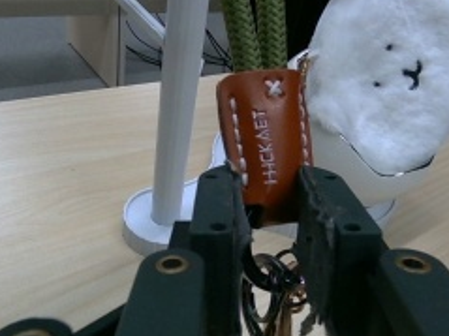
Q: Would the camera flash's light be stronger by the time it reached the white plush bear pouch than at the orange leather tag located at (263,122)?
A: No
Q: If this photo were flipped upside down, would the orange leather tag located at (263,122) appear below the white plush bear pouch?
A: No
Q: If the orange leather tag located at (263,122) stays put and the white plush bear pouch is nudged so they separate, which way is the white plush bear pouch nudged, left or right, as the camera sees it?
A: Right
Q: A vertical partition drawn in the image halfway between the orange leather tag located at (263,122) and the white plush bear pouch splits the picture in two. Which part holds the white plush bear pouch: right or left?
A: Right
Q: If you set aside whichever of the white plush bear pouch and the orange leather tag located at (263,122) is farther from the camera, is the orange leather tag located at (263,122) what remains?
A: Yes
